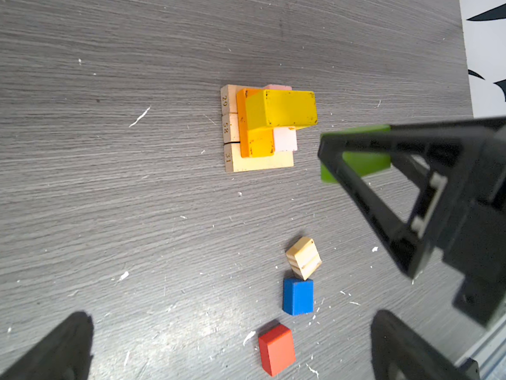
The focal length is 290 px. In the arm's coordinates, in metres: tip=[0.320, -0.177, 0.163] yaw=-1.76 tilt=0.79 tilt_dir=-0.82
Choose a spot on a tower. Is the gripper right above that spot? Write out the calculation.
Tower: pixel (279, 110)
Going straight down, the gripper lands at: (124, 261)
Error right in the picture ≈ 0.105 m
Error up in the picture ≈ 0.113 m
Picture right, in the arm's axes = (cos(yaw), sin(yaw)) = (cos(-1.76), sin(-1.76)) = (-0.188, -0.982)
Picture up, in the arm's axes = (-sin(yaw), cos(yaw)) = (0.982, -0.188)
Move = error right × picture right + error up × picture up = 0.105 × (-0.188, -0.982) + 0.113 × (0.982, -0.188) = (0.091, -0.124) m
New position = tip + move = (0.320, -0.177) + (0.091, -0.124) = (0.411, -0.301) m
Length of the move = √(0.091² + (-0.124)²) = 0.154 m
Lined up (within 0.02 m)? 0.154 ≥ 0.02, so no
